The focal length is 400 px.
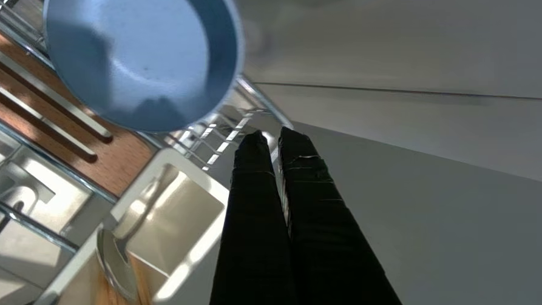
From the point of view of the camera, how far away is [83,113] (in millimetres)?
264

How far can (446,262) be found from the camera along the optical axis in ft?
0.768

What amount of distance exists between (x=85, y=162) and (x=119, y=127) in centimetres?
3.5

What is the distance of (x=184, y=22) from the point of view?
0.279 m

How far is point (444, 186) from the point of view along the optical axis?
0.274 metres

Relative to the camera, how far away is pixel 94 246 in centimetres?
27.5

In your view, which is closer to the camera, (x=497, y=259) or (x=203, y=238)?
(x=497, y=259)

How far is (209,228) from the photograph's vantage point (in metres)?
0.310

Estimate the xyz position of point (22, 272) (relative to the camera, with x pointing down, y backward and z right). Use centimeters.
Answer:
(25.4, -78.6, -52.7)

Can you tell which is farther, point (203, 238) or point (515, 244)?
point (203, 238)

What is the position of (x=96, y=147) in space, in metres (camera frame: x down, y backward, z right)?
(-0.004, -0.272, -0.125)

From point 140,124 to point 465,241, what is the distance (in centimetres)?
21.7

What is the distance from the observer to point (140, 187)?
285 mm

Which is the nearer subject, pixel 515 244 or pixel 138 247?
pixel 515 244

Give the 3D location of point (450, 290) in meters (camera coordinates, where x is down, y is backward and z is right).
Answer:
(0.076, -0.221, 0.098)

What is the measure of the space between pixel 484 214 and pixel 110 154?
0.815ft

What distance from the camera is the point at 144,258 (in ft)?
0.985

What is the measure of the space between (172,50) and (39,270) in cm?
74.0

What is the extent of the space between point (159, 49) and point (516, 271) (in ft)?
0.850

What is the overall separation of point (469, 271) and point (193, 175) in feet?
0.622

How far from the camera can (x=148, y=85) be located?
0.288 m
